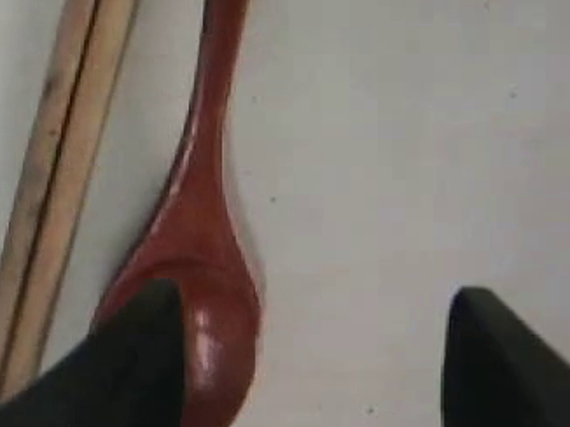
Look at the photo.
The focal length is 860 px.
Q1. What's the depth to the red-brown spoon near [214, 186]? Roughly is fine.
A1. 194 millimetres.

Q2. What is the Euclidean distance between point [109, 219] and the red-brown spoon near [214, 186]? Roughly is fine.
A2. 25 millimetres.

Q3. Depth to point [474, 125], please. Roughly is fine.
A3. 200 millimetres.

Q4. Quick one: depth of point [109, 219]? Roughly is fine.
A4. 195 millimetres.

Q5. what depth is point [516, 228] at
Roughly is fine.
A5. 214 millimetres.

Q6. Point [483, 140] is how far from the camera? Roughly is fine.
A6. 202 millimetres.

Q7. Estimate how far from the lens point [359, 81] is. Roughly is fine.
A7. 190 millimetres.

